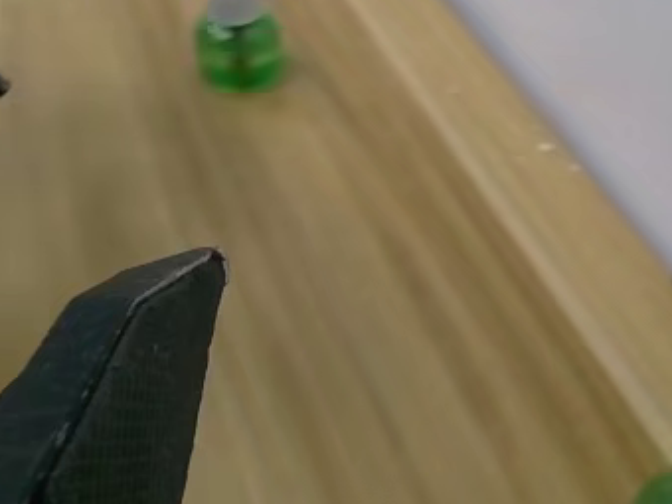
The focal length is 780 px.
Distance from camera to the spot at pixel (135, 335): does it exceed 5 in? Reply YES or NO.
NO.
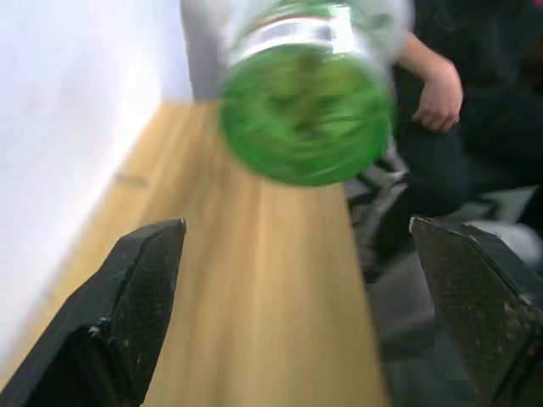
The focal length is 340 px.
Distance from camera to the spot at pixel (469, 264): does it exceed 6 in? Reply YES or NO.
NO.
